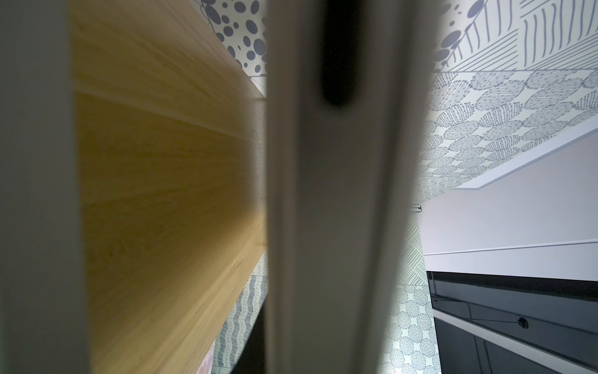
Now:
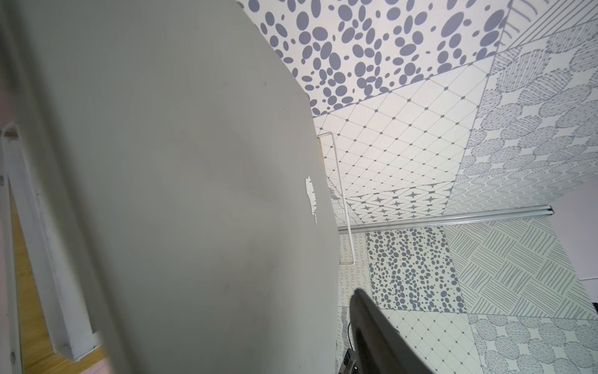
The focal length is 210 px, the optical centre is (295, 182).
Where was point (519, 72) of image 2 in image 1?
[446, 95]
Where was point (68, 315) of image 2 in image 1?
out of view
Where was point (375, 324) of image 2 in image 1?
on the gripper
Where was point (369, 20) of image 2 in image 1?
out of view
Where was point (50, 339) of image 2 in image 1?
out of view
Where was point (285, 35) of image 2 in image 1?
out of view
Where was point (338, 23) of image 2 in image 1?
out of view
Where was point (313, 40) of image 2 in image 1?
out of view
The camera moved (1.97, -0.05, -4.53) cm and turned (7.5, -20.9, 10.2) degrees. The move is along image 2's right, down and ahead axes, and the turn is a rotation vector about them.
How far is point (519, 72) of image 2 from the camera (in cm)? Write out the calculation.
In image 1: (446, 95)
Lens distortion: small, but non-square pixels can throw off triangulation
Estimated depth ≈ 32.1 cm
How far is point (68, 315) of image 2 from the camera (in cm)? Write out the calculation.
In image 1: out of view, so can't triangulate
Estimated depth ≈ 15.6 cm
